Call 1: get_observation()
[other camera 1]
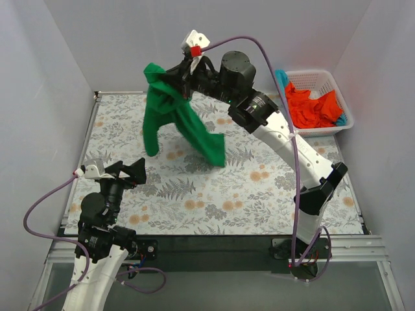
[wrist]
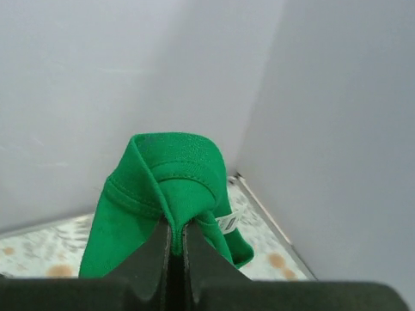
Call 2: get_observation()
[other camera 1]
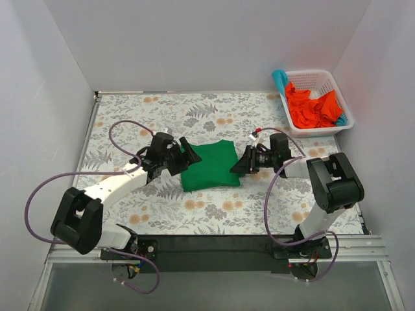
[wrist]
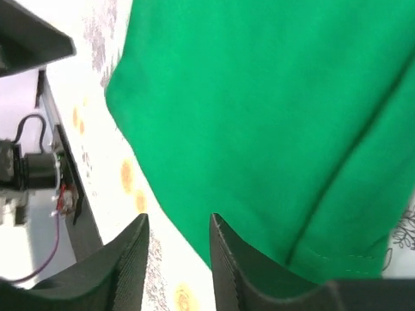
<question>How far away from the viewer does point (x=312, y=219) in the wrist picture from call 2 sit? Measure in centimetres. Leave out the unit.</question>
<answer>14.7</answer>
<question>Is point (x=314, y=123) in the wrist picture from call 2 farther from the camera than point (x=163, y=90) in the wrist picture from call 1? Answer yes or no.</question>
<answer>no</answer>
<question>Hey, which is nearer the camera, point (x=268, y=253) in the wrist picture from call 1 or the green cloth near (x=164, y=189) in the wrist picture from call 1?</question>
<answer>green cloth near (x=164, y=189) in the wrist picture from call 1</answer>
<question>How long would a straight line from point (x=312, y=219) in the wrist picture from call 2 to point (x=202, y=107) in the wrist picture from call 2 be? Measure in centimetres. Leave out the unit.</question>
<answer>9.9</answer>
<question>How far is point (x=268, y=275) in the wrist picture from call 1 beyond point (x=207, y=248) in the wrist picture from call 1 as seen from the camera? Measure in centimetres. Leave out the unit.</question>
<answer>60.5</answer>
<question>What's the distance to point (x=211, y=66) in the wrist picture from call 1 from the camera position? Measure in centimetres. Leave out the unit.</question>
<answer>69.5</answer>
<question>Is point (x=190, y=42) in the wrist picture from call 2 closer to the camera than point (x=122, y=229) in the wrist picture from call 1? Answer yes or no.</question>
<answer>no</answer>
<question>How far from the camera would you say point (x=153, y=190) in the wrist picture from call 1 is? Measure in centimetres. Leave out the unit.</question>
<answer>13.1</answer>
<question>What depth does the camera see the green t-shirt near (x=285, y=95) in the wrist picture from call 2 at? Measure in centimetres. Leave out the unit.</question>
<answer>16.1</answer>
